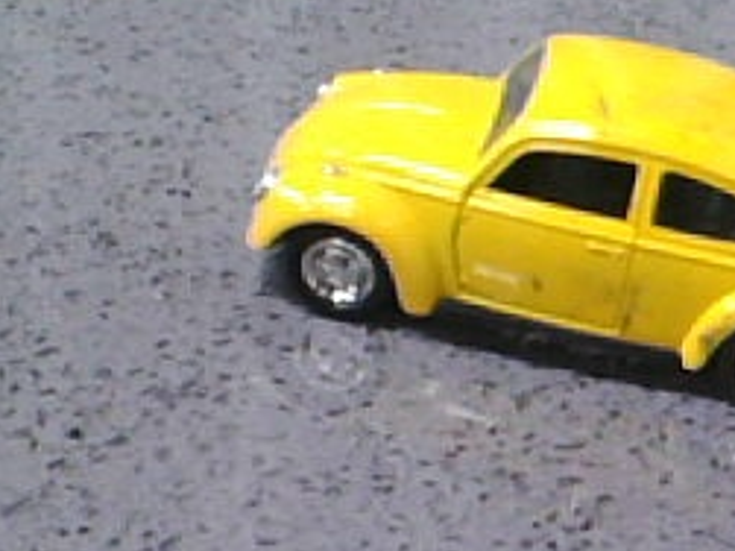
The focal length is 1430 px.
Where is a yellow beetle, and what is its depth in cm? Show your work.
Position in the image: (631, 191)
Edges: (581, 328), (643, 45)
Size in the image = √((643 − 581)² + (328 − 45)²) = 290 px
True size ≈ 4.4 cm
Depth = focal length × true size ÷ size in the image = 1430 × 4.4 ÷ 290 = 21.7 cm
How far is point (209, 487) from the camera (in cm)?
19.0
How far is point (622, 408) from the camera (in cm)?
21.8
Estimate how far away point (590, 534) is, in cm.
19.5
